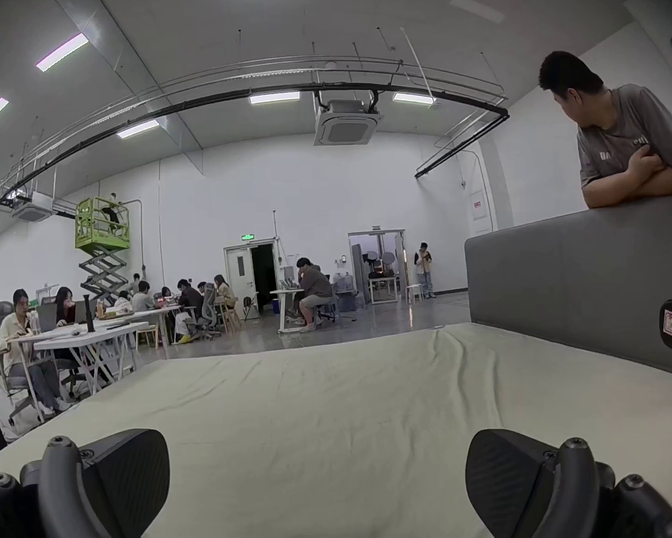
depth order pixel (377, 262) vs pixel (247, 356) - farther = Pixel (377, 262).
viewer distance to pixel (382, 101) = 20 ft.
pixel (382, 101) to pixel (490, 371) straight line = 24 ft.
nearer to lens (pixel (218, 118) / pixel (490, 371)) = Pixel (490, 371).
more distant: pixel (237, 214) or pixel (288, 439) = Pixel (237, 214).
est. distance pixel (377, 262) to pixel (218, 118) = 19 ft.
